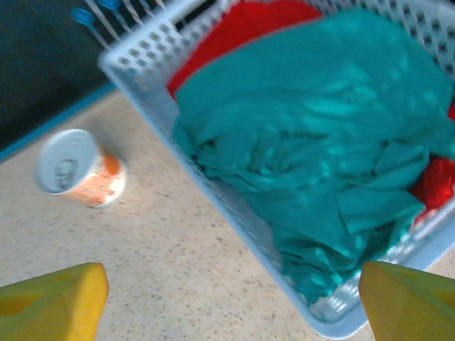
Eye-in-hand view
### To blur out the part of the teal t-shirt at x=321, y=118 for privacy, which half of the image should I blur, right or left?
Right

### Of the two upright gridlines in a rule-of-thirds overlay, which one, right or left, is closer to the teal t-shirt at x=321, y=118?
Right

